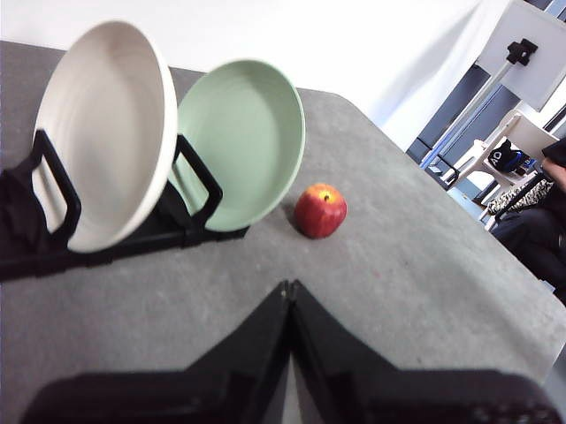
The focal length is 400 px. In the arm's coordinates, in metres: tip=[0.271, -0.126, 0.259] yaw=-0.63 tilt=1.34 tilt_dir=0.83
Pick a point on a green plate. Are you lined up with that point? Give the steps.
Green plate: at (240, 114)
Going straight down, the gripper lands: below the image
Offset right in the image ≈ -0.016 m
Offset up in the image ≈ 0.384 m
Image right, in the arm's axes = (cos(yaw), sin(yaw)) = (cos(-0.63), sin(-0.63)) = (0.808, -0.589)
Image up, in the arm's axes = (-sin(yaw), cos(yaw)) = (0.589, 0.808)
Move = offset right * image right + offset up * image up = -0.016 * (0.808, -0.589) + 0.384 * (0.589, 0.808) = (0.213, 0.320) m
New position = tip + move = (0.271, -0.126) + (0.213, 0.320) = (0.484, 0.194) m
Distance to move = sqrt(0.213^2 + 0.320^2) = 0.384 m
Lined up (within 0.02 m)? 0.384 >= 0.02, so no
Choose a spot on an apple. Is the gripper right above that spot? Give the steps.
Apple: at (321, 208)
Going straight down, the gripper lands: below the image
Offset right in the image ≈ 0.132 m
Offset up in the image ≈ 0.375 m
Image right, in the arm's axes = (cos(yaw), sin(yaw)) = (cos(-0.63), sin(-0.63)) = (0.808, -0.589)
Image up, in the arm's axes = (-sin(yaw), cos(yaw)) = (0.589, 0.808)
Move = offset right * image right + offset up * image up = 0.132 * (0.808, -0.589) + 0.375 * (0.589, 0.808) = (0.328, 0.225) m
New position = tip + move = (0.271, -0.126) + (0.328, 0.225) = (0.599, 0.099) m
Distance to move = sqrt(0.328^2 + 0.225^2) = 0.398 m
Lined up (within 0.02 m)? 0.398 >= 0.02, so no
